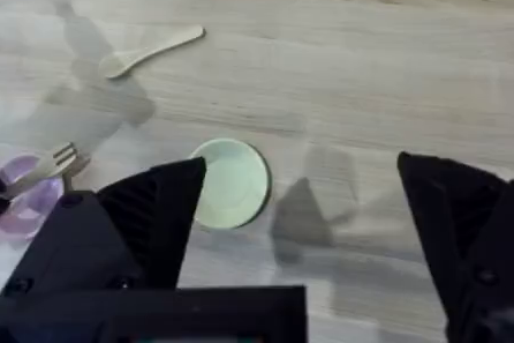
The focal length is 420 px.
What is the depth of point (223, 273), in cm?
36.9
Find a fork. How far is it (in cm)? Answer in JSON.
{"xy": [55, 162], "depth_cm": 40.0}
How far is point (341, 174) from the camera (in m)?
0.369
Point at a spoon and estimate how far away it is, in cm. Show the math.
Pixel: (116, 64)
Edge pixels: (101, 71), (203, 30)
Size in the image = √((203 - 101)² + (71 - 30)²) = 110 px
Actual size ≈ 10.9 cm
Depth = focal length · actual size / size in the image = 420 · 10.9 / 110 = 41.6 cm
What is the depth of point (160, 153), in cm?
39.6
